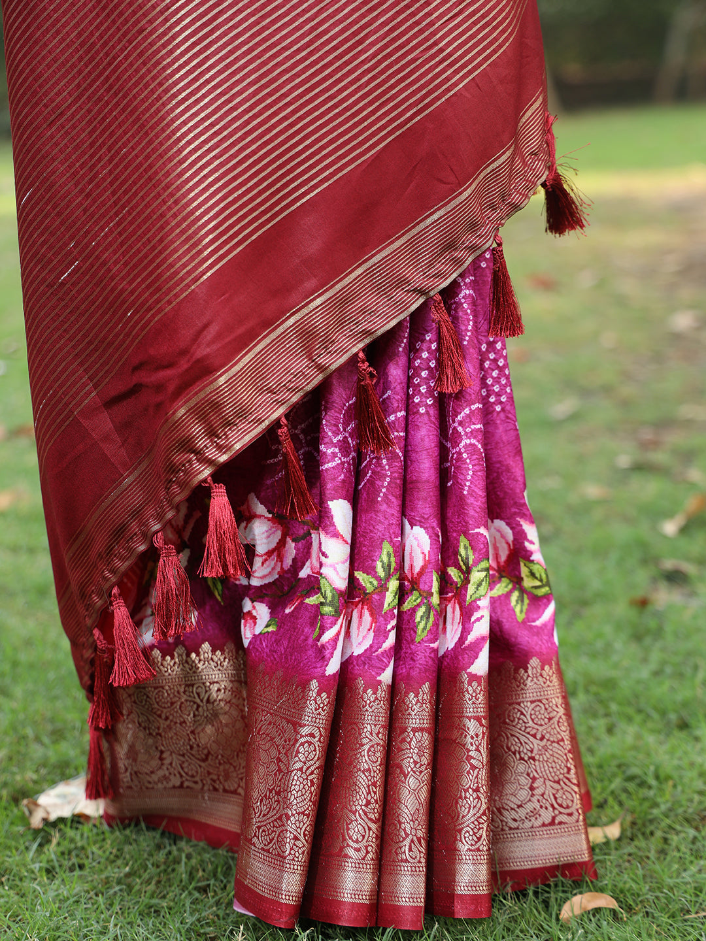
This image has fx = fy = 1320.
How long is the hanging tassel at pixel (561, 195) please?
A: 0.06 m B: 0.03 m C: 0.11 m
C
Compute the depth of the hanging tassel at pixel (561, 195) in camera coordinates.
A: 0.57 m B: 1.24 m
B
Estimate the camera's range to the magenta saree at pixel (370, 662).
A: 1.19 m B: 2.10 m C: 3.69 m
A
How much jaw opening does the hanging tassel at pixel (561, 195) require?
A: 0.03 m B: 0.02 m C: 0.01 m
A
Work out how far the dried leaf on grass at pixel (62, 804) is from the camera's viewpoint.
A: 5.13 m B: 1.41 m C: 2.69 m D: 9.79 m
B
